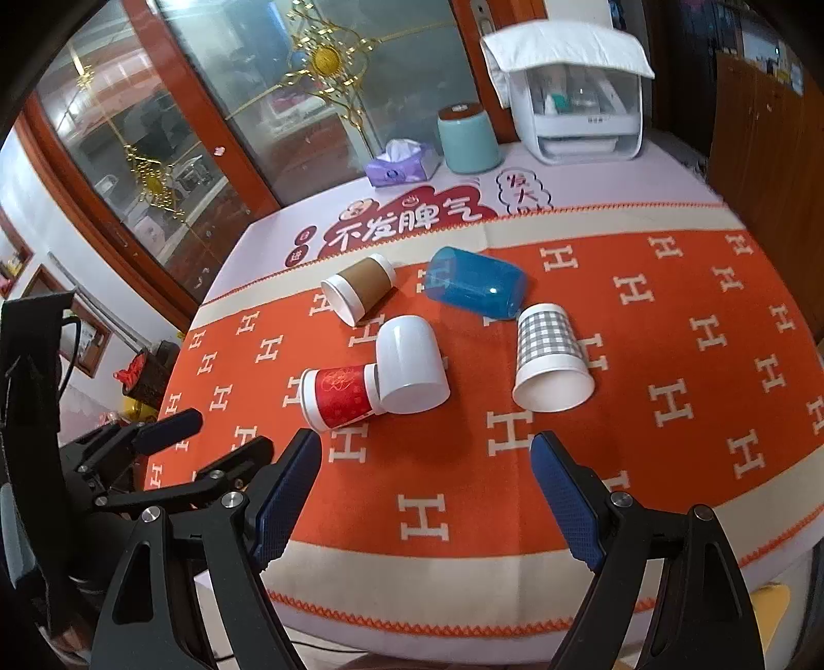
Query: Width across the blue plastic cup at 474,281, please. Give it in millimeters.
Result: ~68 mm.
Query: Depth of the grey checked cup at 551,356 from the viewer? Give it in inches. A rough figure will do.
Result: ~10 in.
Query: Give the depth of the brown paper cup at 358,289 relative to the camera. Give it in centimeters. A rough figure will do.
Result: ~39 cm.
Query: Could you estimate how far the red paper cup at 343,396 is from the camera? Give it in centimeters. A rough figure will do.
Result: ~31 cm.
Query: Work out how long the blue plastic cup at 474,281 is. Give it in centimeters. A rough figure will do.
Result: ~12 cm.
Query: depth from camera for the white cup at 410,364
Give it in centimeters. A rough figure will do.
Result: ~30 cm.
